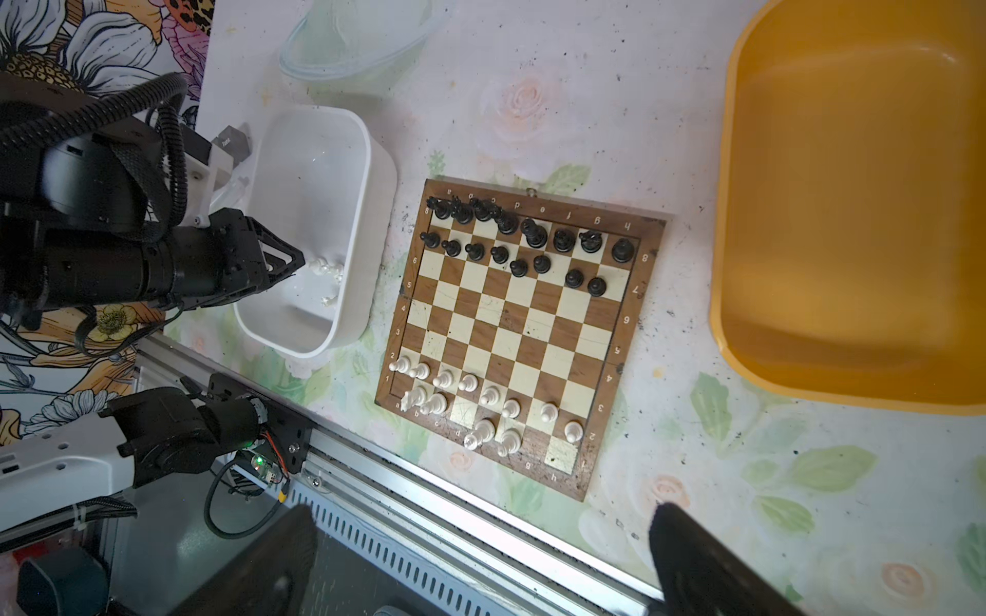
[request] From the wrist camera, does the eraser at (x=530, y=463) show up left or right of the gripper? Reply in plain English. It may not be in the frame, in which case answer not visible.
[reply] not visible
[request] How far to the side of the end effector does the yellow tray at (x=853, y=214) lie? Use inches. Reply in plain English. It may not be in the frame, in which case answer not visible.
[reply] The TCP must translate sideways to align with the yellow tray at (x=853, y=214), by 10.8 in right.
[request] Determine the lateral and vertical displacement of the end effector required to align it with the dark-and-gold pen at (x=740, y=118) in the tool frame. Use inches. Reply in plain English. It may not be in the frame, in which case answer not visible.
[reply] not visible
